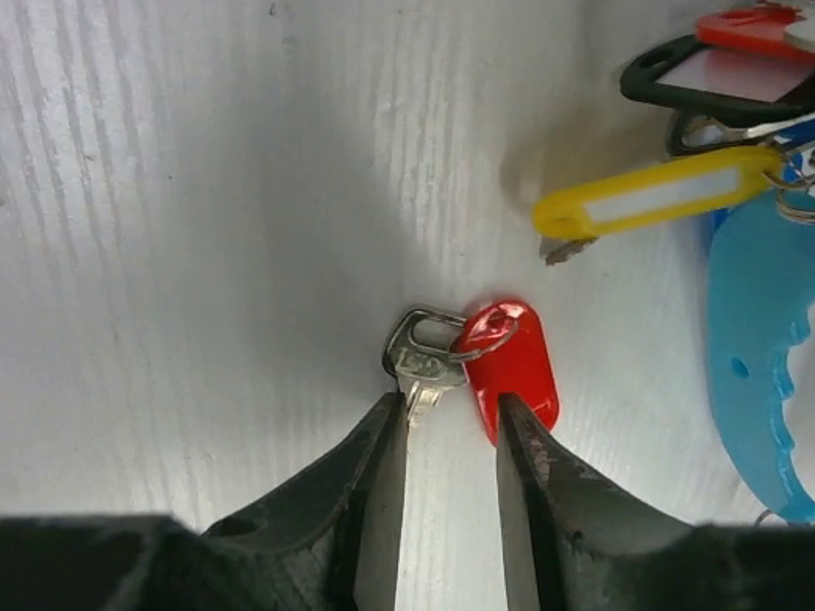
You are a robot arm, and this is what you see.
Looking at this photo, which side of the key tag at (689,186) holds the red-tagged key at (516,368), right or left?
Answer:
Left.
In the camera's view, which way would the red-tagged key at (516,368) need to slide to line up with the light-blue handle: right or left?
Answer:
Right.
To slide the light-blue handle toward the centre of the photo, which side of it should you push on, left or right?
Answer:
Right.
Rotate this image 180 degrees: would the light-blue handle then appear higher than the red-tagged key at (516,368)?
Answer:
No.
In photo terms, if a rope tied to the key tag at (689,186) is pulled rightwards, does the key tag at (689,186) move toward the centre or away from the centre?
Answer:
Away from the centre.
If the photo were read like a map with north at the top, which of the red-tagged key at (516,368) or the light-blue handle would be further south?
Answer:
The red-tagged key.
